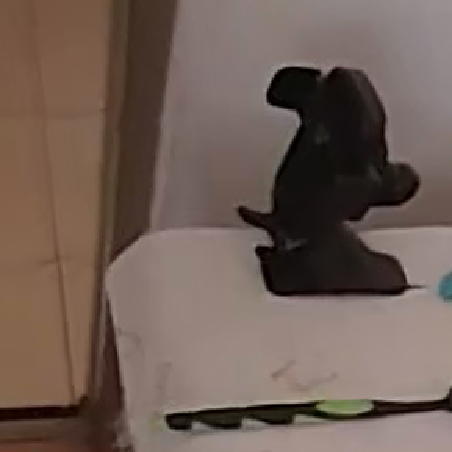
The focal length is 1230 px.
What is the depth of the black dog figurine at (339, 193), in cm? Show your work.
Edge pixels: (335, 66), (335, 294)
Real size ≈ 12.4 cm
Apparent size = 294 - 66 = 228 px
Depth = focal length × real size / apparent size = 1230 × 12.4 / 228 = 66.9 cm
